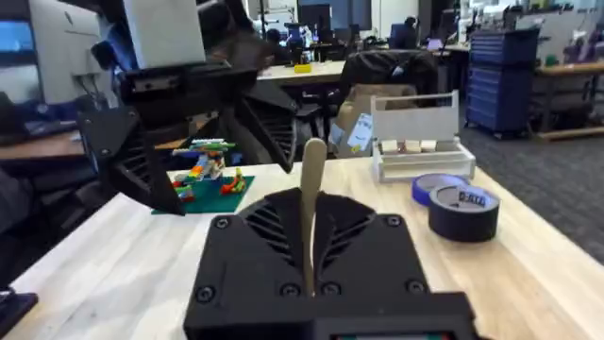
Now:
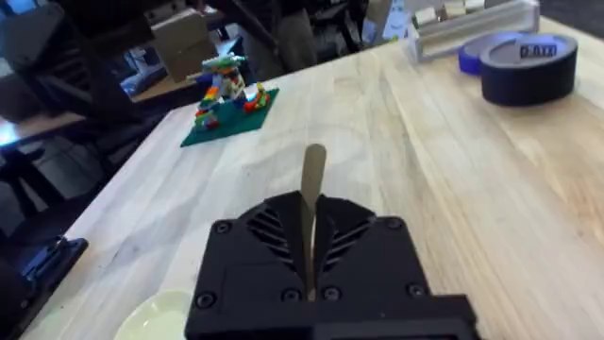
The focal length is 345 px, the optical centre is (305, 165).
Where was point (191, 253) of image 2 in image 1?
[154, 328]
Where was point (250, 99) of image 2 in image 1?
[228, 182]
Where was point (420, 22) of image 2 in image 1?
[384, 149]
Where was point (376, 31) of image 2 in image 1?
[341, 136]
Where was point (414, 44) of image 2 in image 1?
[378, 167]
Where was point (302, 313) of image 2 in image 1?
on the gripper
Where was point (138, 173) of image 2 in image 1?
[102, 232]
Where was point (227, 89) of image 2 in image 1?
[210, 169]
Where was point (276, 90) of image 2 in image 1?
[252, 177]
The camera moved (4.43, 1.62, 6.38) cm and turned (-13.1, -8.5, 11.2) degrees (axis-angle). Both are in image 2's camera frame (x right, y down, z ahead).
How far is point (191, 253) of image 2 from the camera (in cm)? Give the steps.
Match in image 1: (154, 328)
Lens distortion: small
With the camera's turn undone = (154, 328) rotated by (13.1, 8.5, -11.2) degrees = (243, 253)
Parallax in x = 243 - 191 = 52 px
Pixels from centre = 243 - 305 = -62 px
Depth = (focal length * move right - pixels from centre * move ahead) / parallax = (345 * 4.43 - (-62) * 6.38) / 52 = (1528.35 - (-395.56)) / 52 = 1923.91 / 52 = 37.0 cm
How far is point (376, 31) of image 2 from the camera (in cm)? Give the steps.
Match in image 1: (341, 136)
Lens distortion: small
With the camera's turn undone = (341, 136) rotated by (13.1, 8.5, -11.2) degrees = (382, 40)
Parallax in y = 40 - 31 = 9 px, too small to triangulate
Depth: about 151.3 cm
